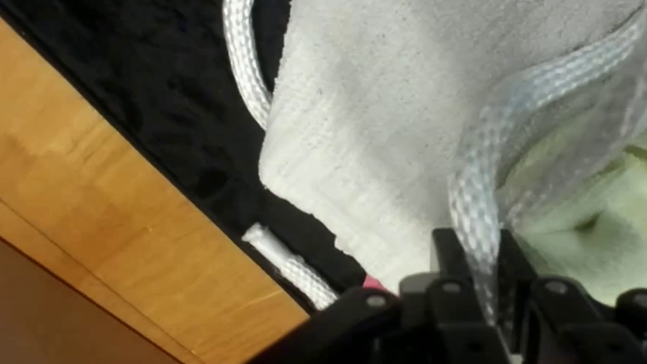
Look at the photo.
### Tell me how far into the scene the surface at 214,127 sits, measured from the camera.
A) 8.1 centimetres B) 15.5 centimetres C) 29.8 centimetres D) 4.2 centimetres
C) 29.8 centimetres

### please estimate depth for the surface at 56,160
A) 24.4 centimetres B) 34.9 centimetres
B) 34.9 centimetres

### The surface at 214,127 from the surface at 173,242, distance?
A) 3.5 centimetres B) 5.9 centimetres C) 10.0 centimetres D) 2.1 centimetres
C) 10.0 centimetres

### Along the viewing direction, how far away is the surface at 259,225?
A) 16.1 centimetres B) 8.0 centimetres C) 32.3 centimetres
C) 32.3 centimetres

